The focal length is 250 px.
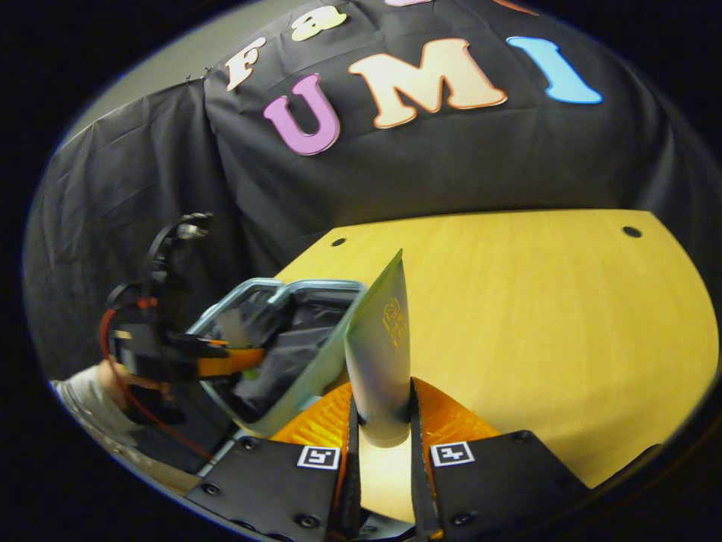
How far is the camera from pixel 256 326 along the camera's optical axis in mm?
483

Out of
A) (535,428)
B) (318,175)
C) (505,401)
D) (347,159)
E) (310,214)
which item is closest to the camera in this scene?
(535,428)

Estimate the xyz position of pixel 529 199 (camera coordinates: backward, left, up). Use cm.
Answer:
(-54.3, -47.9, 24.3)

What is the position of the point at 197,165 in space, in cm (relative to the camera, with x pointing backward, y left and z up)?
(-77.5, 72.8, 52.0)

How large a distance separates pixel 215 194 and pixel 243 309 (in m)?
0.66

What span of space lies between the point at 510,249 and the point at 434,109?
0.47 m

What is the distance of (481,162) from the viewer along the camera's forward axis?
1.791 feet

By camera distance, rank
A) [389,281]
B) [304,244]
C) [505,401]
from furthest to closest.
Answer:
[304,244] > [505,401] > [389,281]

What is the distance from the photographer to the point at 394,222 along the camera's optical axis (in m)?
0.82

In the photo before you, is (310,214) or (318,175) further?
(310,214)

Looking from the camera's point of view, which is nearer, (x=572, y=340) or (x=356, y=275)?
(x=572, y=340)

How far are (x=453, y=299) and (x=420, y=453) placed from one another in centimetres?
37.6

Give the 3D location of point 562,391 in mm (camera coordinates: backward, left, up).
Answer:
(-178, -242, -167)

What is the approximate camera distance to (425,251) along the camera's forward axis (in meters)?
0.59

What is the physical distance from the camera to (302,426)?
86 millimetres

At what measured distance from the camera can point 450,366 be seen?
0.30 meters

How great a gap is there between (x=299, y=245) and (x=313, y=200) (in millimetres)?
288

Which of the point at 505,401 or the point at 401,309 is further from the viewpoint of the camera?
the point at 505,401

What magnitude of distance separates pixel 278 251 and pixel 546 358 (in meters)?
1.10

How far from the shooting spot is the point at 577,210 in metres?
0.46

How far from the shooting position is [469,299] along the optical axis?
39.3cm

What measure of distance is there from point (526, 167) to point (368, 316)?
689 mm

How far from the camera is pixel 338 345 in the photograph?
1.154 feet
